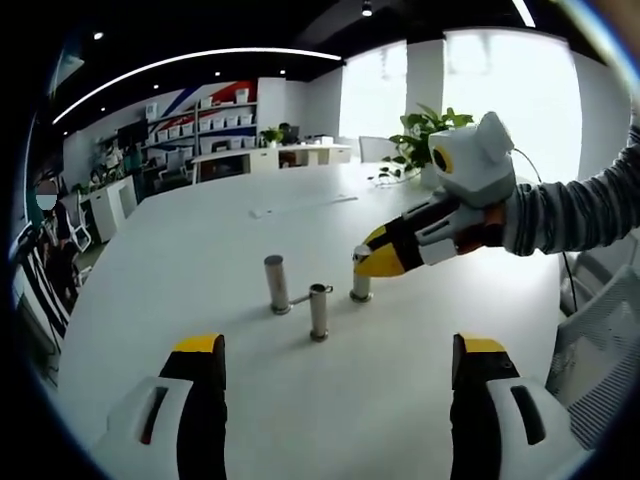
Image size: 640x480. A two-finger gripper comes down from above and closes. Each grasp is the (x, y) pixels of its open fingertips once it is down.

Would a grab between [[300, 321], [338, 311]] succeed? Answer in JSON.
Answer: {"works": true}

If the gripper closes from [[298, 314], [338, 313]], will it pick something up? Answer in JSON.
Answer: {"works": true}

